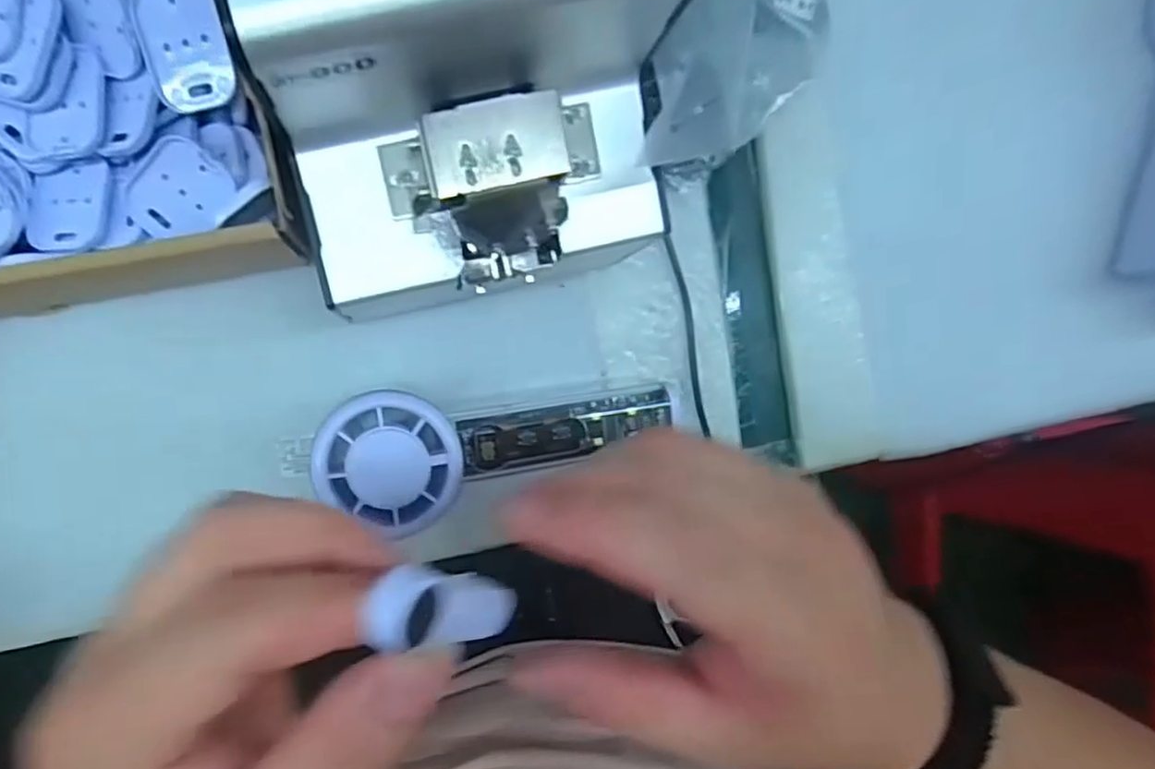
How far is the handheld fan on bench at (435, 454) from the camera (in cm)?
27.7
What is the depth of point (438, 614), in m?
0.163
